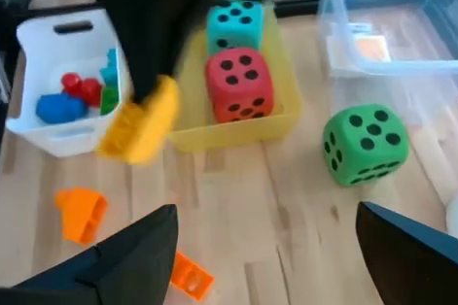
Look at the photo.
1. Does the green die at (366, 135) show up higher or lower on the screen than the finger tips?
higher
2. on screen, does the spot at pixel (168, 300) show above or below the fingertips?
below
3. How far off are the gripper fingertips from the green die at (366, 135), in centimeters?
29.6
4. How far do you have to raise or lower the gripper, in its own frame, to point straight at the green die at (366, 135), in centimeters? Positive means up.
-3.9
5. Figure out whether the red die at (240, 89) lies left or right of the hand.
left
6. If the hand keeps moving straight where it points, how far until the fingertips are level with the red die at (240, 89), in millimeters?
306
